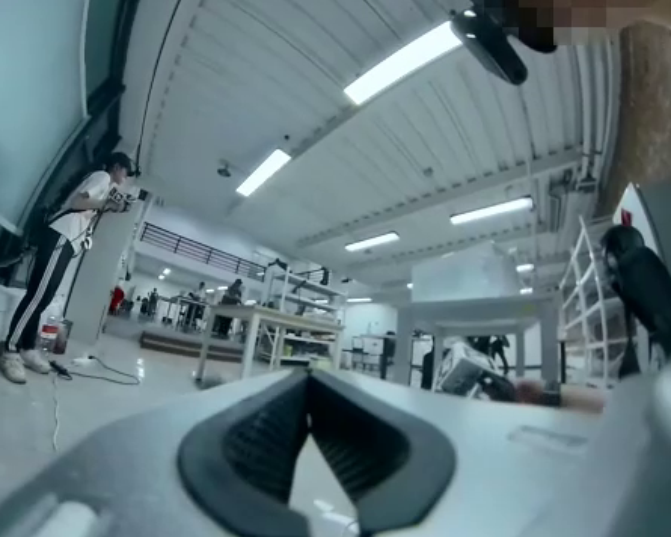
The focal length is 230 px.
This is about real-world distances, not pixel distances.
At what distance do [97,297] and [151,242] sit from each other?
2524 millimetres

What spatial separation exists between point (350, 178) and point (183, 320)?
4116 mm

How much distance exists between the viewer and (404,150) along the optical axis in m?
2.53

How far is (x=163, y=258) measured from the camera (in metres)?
3.71

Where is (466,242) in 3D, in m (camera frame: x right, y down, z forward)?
(2.691, -0.515, 4.441)

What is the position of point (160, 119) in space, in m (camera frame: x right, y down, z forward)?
(-2.076, -1.840, 1.953)

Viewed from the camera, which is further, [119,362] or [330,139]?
[330,139]

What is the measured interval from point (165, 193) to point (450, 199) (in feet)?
15.07

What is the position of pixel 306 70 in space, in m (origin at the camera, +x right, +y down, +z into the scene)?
(-0.195, -1.788, 1.634)

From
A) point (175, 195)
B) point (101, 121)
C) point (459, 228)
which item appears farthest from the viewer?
point (459, 228)

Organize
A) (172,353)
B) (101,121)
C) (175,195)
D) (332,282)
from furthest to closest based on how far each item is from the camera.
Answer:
(332,282)
(175,195)
(172,353)
(101,121)

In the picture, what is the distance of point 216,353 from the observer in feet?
9.70

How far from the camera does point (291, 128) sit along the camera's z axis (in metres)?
2.28

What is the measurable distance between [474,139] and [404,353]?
2.65m

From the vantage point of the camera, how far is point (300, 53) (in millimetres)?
1479

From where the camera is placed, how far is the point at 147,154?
245.2 cm

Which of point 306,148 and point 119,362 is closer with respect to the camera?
point 119,362

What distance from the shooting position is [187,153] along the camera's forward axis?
2.52 meters

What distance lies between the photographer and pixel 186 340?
8.754ft

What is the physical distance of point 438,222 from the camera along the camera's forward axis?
12.932 feet

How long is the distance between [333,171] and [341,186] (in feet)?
1.09

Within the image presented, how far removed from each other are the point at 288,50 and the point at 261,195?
2.32 meters

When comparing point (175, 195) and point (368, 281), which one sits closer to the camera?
point (175, 195)
